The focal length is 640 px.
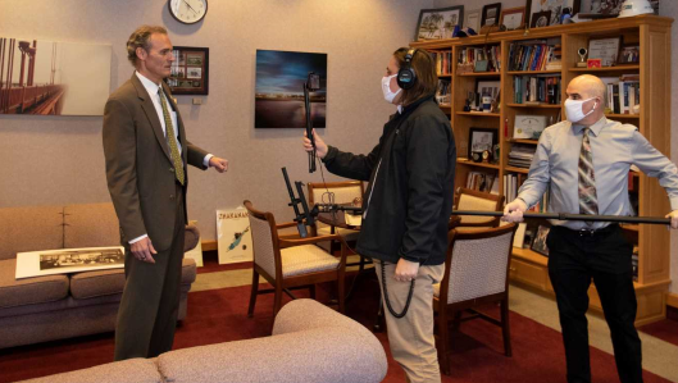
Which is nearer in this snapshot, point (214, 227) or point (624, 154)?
point (624, 154)

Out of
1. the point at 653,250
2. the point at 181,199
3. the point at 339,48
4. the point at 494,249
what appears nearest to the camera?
the point at 181,199

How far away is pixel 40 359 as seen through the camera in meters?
3.92

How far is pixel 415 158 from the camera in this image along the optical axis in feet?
8.01

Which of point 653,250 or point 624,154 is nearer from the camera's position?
point 624,154

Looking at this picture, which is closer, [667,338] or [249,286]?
[667,338]

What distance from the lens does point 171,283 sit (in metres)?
3.20

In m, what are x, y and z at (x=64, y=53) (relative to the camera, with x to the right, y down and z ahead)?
(-2.27, -1.16, 5.44)

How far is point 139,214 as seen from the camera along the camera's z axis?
9.49ft

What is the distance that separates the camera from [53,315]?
13.3 ft

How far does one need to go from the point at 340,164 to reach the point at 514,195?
2899mm

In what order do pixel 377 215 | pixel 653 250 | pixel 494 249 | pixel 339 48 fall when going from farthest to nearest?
1. pixel 339 48
2. pixel 653 250
3. pixel 494 249
4. pixel 377 215

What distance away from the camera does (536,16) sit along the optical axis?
17.9 ft

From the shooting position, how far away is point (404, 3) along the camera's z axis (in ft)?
22.6

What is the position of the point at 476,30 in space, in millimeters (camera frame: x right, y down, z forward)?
(1363, -1606, 6255)

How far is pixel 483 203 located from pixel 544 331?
3.23ft

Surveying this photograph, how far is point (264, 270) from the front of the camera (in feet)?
14.2

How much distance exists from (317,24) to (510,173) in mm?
2478

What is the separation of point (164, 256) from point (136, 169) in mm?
425

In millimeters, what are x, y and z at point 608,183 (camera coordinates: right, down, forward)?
(1272, -36, 2966)

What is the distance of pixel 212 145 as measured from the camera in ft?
20.0

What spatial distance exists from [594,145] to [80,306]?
10.4 feet

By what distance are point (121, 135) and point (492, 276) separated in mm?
2225
